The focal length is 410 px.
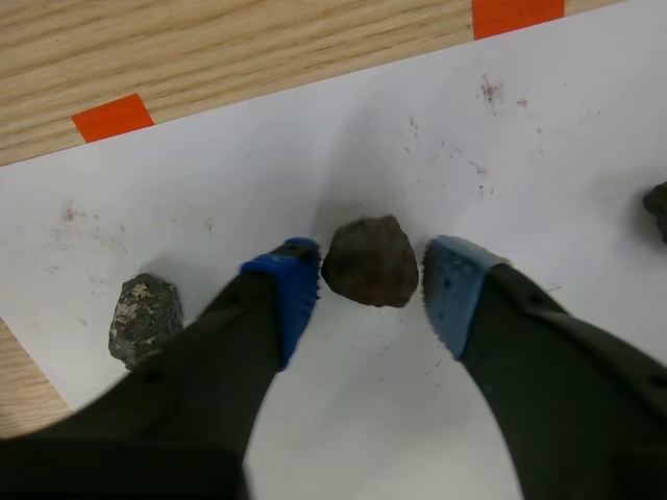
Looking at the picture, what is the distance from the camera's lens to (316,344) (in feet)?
0.45

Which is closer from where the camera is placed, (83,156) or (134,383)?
(134,383)

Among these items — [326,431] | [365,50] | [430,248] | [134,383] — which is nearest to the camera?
[134,383]

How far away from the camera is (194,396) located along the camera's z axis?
2.92 inches

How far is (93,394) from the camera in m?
0.15

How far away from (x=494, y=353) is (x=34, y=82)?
0.13 meters

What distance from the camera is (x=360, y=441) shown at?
160 mm

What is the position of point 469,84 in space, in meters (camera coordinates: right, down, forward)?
(0.032, -0.042, 0.098)

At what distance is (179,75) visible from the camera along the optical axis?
99 mm

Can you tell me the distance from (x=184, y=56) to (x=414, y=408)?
0.13 meters

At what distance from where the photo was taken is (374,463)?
167 millimetres

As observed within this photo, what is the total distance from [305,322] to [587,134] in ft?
0.31

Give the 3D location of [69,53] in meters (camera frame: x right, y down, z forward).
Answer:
(-0.065, -0.049, 0.098)

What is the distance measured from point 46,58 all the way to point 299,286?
0.280 ft

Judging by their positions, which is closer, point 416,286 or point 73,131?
point 73,131

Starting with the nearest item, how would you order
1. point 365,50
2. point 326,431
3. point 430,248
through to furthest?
point 365,50 → point 430,248 → point 326,431

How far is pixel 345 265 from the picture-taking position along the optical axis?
0.416ft

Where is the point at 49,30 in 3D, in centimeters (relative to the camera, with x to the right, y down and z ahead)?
(-6.8, -5.4, 9.6)

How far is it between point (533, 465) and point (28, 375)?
168 mm

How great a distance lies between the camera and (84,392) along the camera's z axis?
0.499ft

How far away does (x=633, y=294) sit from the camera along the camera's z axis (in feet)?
0.41

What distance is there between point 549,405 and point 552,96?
0.07m

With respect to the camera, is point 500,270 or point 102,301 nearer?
point 500,270
